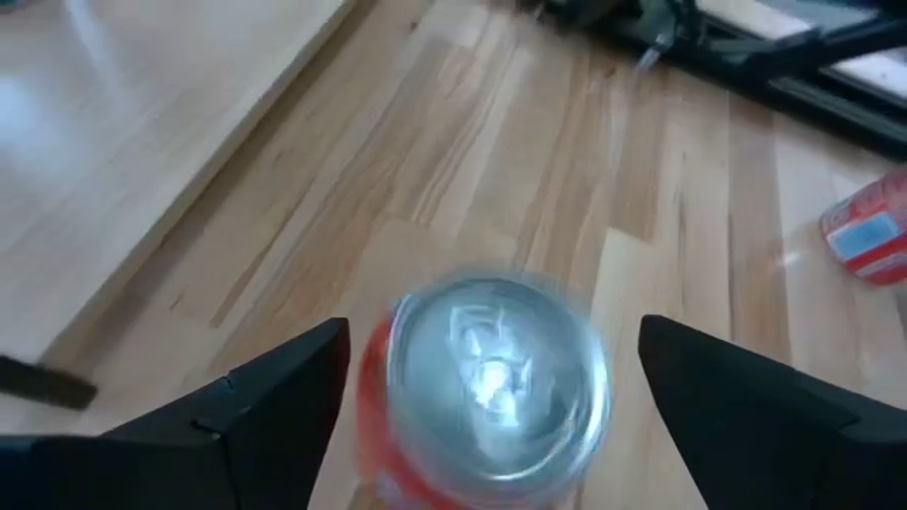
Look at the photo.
How far past the fingertips, in the pointing direction, is the can seen at (865,224) in centimeters? Return JSON.
=> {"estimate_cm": 19.9}
Can you confirm the can seen at (865,224) lies to the right of the end effector? Return JSON.
=> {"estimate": true}
